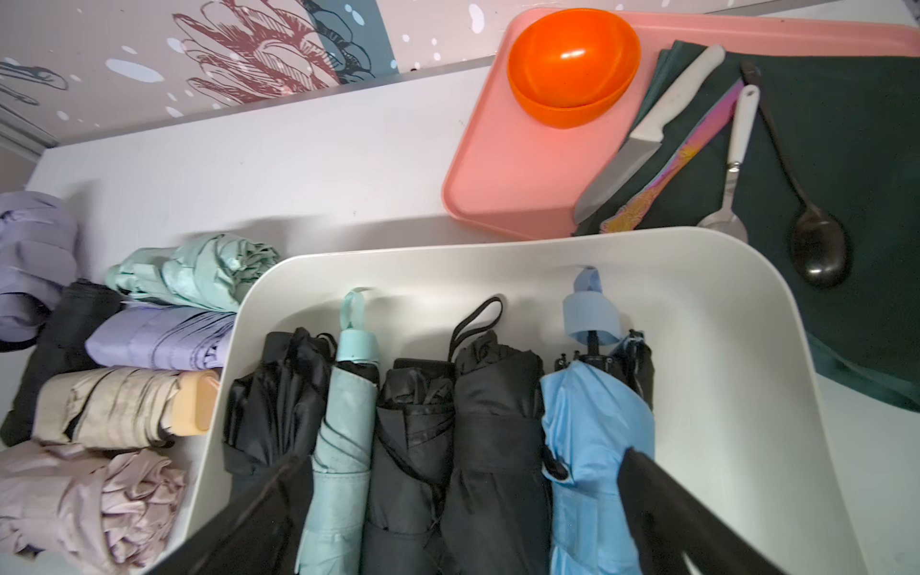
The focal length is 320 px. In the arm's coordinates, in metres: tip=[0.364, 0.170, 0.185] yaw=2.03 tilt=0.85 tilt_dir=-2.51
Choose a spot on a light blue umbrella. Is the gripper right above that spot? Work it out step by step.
Light blue umbrella: pixel (330, 540)
Going straight down, the gripper lands at: (498, 443)
Offset right in the image ≈ -0.100 m
Offset up in the image ≈ -0.051 m
Image right, in the arm's axes = (cos(yaw), sin(yaw)) = (cos(2.03), sin(2.03)) = (-0.443, 0.896)
Image up, in the arm's axes = (-sin(yaw), cos(yaw)) = (-0.896, -0.443)
Move = offset right * image right + offset up * image up = -0.100 * (-0.443, 0.896) + (-0.051) * (-0.896, -0.443) = (0.090, -0.067) m
Target = tip + move = (0.364, 0.170) + (0.090, -0.067) = (0.454, 0.103) m
Length of the move = sqrt(0.090^2 + (-0.067)^2) = 0.112 m
Lined up (within 0.02 m)? 0.112 >= 0.02, so no
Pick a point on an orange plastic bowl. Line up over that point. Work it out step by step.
Orange plastic bowl: pixel (573, 58)
Going straight down, the gripper lands at: (498, 443)
Offset right in the image ≈ 0.080 m
Offset up in the image ≈ 0.317 m
Image right, in the arm's axes = (cos(yaw), sin(yaw)) = (cos(2.03), sin(2.03)) = (-0.443, 0.896)
Image up, in the arm's axes = (-sin(yaw), cos(yaw)) = (-0.896, -0.443)
Move = offset right * image right + offset up * image up = 0.080 * (-0.443, 0.896) + 0.317 * (-0.896, -0.443) = (-0.319, -0.069) m
Target = tip + move = (0.364, 0.170) + (-0.319, -0.069) = (0.045, 0.101) m
Length of the move = sqrt((-0.319)^2 + (-0.069)^2) = 0.326 m
Lined up already (within 0.02 m)? 0.326 >= 0.02, so no
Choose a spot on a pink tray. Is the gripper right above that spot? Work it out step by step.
Pink tray: pixel (522, 170)
Going straight down, the gripper lands at: (498, 443)
Offset right in the image ≈ 0.026 m
Offset up in the image ≈ 0.231 m
Image right, in the arm's axes = (cos(yaw), sin(yaw)) = (cos(2.03), sin(2.03)) = (-0.443, 0.896)
Image up, in the arm's axes = (-sin(yaw), cos(yaw)) = (-0.896, -0.443)
Move = offset right * image right + offset up * image up = 0.026 * (-0.443, 0.896) + 0.231 * (-0.896, -0.443) = (-0.218, -0.079) m
Target = tip + move = (0.364, 0.170) + (-0.218, -0.079) = (0.146, 0.091) m
Length of the move = sqrt((-0.218)^2 + (-0.079)^2) = 0.232 m
Lined up (within 0.02 m)? 0.232 >= 0.02, so no
